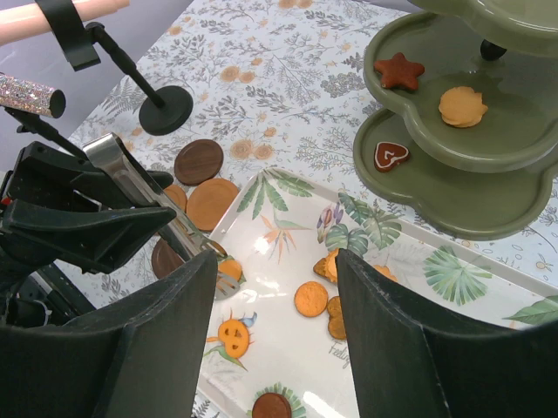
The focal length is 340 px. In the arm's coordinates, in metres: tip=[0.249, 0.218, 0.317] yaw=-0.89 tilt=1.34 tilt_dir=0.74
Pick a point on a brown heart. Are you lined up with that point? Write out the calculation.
Brown heart: at (390, 154)
Where the gripper would land if lowered straight down: (347, 336)
Error right in the image ≈ 0.080 m
Error up in the image ≈ 0.236 m
Image right, in the arm's axes = (cos(yaw), sin(yaw)) = (cos(-0.89), sin(-0.89)) = (0.629, -0.777)
Image up, in the arm's axes = (-sin(yaw), cos(yaw)) = (0.777, 0.629)
Move = error right × image right + error up × image up = 0.080 × (0.629, -0.777) + 0.236 × (0.777, 0.629) = (0.234, 0.086) m
Target = tip + move = (0.249, 0.218) + (0.234, 0.086) = (0.483, 0.304) m
Distance to move = √(0.234² + 0.086²) = 0.249 m
Lined up (within 0.02 m)? 0.249 ≥ 0.02, so no
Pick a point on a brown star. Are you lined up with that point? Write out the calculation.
Brown star: at (399, 73)
Where the gripper would land if lowered straight down: (347, 336)
Error right in the image ≈ 0.089 m
Error up in the image ≈ 0.233 m
Image right, in the arm's axes = (cos(yaw), sin(yaw)) = (cos(-0.89), sin(-0.89)) = (0.629, -0.777)
Image up, in the arm's axes = (-sin(yaw), cos(yaw)) = (0.777, 0.629)
Move = error right × image right + error up × image up = 0.089 × (0.629, -0.777) + 0.233 × (0.777, 0.629) = (0.237, 0.077) m
Target = tip + move = (0.249, 0.218) + (0.237, 0.077) = (0.486, 0.295) m
Distance to move = √(0.237² + 0.077²) = 0.249 m
Lined up (within 0.02 m)? 0.249 ≥ 0.02, so no
